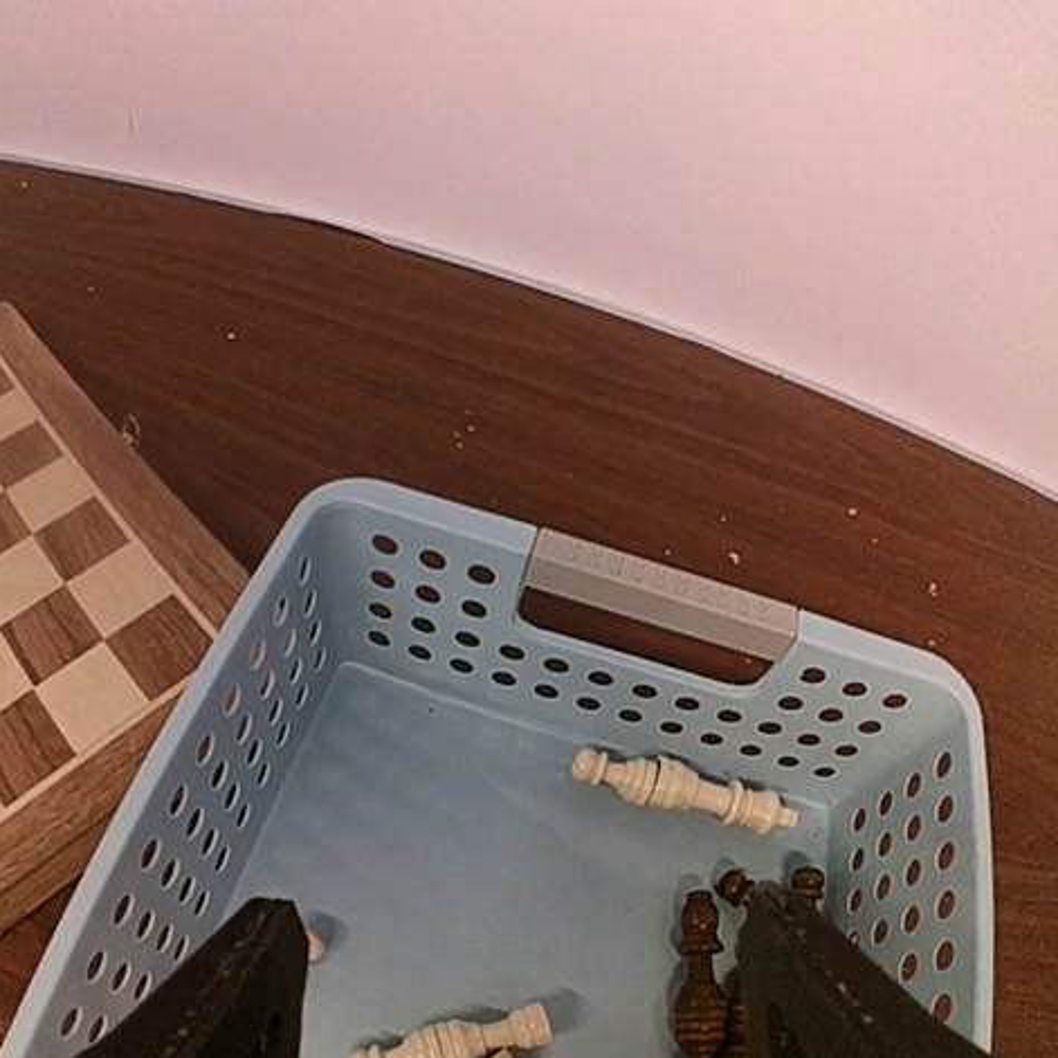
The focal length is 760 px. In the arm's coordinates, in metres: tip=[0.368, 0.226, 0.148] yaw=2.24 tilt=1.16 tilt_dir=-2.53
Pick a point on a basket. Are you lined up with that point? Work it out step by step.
Basket: at (358, 762)
Spot straight below the gripper: (461, 1023)
Gap right in the picture ~ -0.036 m
Gap up in the picture ~ 0.086 m
Picture right, in the arm's axes = (cos(yaw), sin(yaw)) = (cos(2.24), sin(2.24)) = (-0.620, 0.784)
Picture up, in the arm's axes = (-sin(yaw), cos(yaw)) = (-0.784, -0.620)
Move = gap right * picture right + gap up * picture up = -0.036 * (-0.620, 0.784) + 0.086 * (-0.784, -0.620) = (-0.045, -0.082) m
Goal = tip + move = (0.368, 0.226) + (-0.045, -0.082) = (0.323, 0.144) m
Distance to move = sqrt((-0.045)**2 + (-0.082)**2) = 0.094 m
Lined up (within 0.02 m)? 0.094 >= 0.02, so no
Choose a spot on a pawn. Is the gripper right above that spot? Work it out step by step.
Pawn: at (439, 1050)
Spot straight below the gripper: (461, 1023)
Gap right in the picture ~ -0.006 m
Gap up in the picture ~ -0.008 m
Picture right, in the arm's axes = (cos(yaw), sin(yaw)) = (cos(2.24), sin(2.24)) = (-0.620, 0.784)
Picture up, in the arm's axes = (-sin(yaw), cos(yaw)) = (-0.784, -0.620)
Move = gap right * picture right + gap up * picture up = -0.006 * (-0.620, 0.784) + (-0.008) * (-0.784, -0.620) = (0.010, 0.000) m
Goal = tip + move = (0.368, 0.226) + (0.010, 0.000) = (0.378, 0.226) m
Distance to move = sqrt(0.010**2 + 0.000**2) = 0.010 m
Lined up (within 0.02 m)? 0.010 < 0.02, so yes
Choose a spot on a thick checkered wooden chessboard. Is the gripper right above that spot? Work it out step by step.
Thick checkered wooden chessboard: at (3, 600)
Spot straight below the gripper: (461, 1023)
Gap right in the picture ~ -0.171 m
Gap up in the picture ~ 0.116 m
Picture right, in the arm's axes = (cos(yaw), sin(yaw)) = (cos(2.24), sin(2.24)) = (-0.620, 0.784)
Picture up, in the arm's axes = (-sin(yaw), cos(yaw)) = (-0.784, -0.620)
Move = gap right * picture right + gap up * picture up = -0.171 * (-0.620, 0.784) + 0.116 * (-0.784, -0.620) = (0.015, -0.206) m
Goal = tip + move = (0.368, 0.226) + (0.015, -0.206) = (0.383, 0.020) m
Distance to move = sqrt(0.015**2 + (-0.206)**2) = 0.207 m
Lined up (within 0.02 m)? 0.207 >= 0.02, so no
